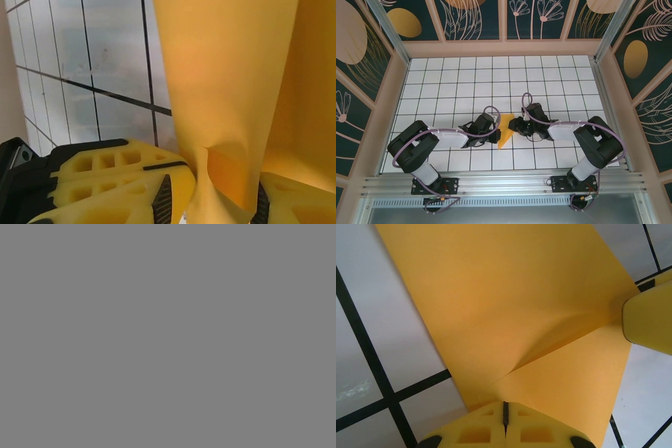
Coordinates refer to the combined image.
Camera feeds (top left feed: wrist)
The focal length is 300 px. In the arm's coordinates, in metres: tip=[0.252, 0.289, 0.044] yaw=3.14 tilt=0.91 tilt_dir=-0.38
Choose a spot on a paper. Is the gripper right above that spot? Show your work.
Paper: pixel (234, 47)
Spot straight below the gripper: (273, 159)
Offset right in the image ≈ -0.019 m
Offset up in the image ≈ 0.042 m
Image right, in the arm's axes = (cos(yaw), sin(yaw)) = (cos(3.14), sin(3.14)) = (-1.000, 0.002)
Image up, in the arm's axes = (-sin(yaw), cos(yaw)) = (-0.002, -1.000)
Move = offset right × image right + offset up × image up = -0.019 × (-1.000, 0.002) + 0.042 × (-0.002, -1.000) = (0.019, -0.042) m
Goal = tip + move = (0.252, 0.289) + (0.019, -0.042) = (0.271, 0.247) m
Distance to move = √(0.019² + (-0.042)²) = 0.046 m
Lined up (within 0.02 m)? 0.046 ≥ 0.02, so no
